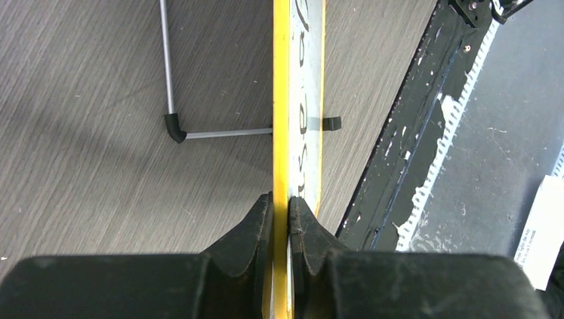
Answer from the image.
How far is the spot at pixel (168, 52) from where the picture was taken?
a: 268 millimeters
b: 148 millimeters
a
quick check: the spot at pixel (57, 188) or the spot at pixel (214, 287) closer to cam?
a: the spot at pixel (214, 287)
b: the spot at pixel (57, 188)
a
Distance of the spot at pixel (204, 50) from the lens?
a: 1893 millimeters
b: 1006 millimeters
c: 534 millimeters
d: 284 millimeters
d
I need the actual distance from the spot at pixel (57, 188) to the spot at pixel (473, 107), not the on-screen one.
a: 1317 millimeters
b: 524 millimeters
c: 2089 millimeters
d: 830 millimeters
b
